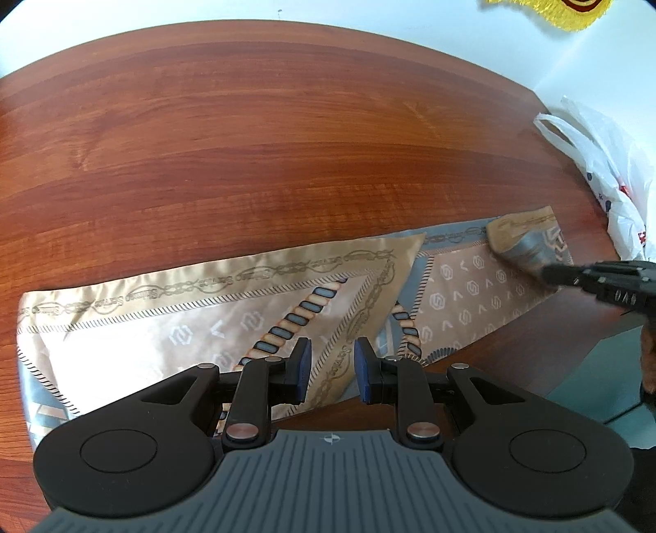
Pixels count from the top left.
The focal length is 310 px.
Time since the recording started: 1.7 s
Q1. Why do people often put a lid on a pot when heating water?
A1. A lid keeps the heat in, so the water boils faster.

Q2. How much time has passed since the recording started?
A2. 1.7 seconds

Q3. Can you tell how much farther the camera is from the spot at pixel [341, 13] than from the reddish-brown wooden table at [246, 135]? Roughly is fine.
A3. 15 cm

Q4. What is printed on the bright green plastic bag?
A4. The bag is white, not green.

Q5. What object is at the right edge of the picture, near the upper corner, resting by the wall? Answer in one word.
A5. Bag

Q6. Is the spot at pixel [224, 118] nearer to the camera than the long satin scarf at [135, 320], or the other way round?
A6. the long satin scarf at [135, 320]

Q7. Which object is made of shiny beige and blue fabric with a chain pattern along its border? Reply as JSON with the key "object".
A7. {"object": "scarf"}

